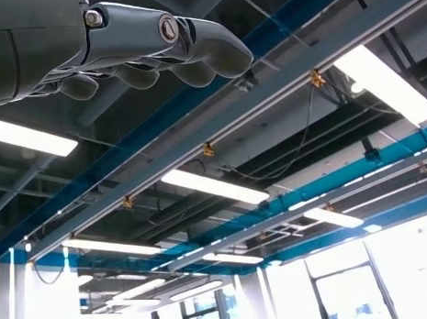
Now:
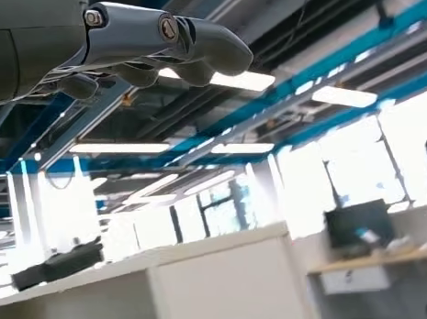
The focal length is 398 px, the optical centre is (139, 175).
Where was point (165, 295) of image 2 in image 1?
out of view
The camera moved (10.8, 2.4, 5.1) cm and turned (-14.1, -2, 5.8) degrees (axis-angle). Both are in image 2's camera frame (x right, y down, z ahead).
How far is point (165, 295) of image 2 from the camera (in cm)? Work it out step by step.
In image 1: out of view, so can't triangulate
Depth ~ 36.1 cm
